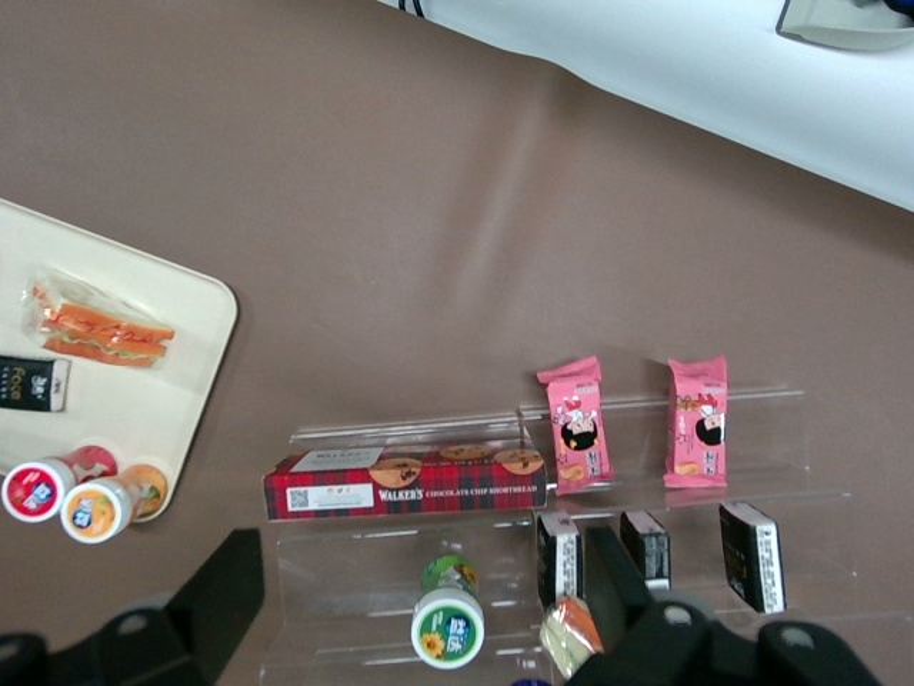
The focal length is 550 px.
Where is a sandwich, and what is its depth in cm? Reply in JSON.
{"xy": [100, 333], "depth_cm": 53.4}
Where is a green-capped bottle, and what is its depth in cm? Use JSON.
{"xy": [450, 622], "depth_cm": 40.6}
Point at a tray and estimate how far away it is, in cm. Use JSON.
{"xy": [193, 359], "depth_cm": 57.0}
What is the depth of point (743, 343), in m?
0.576
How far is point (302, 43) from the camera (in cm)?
56.8
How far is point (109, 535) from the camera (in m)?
0.490
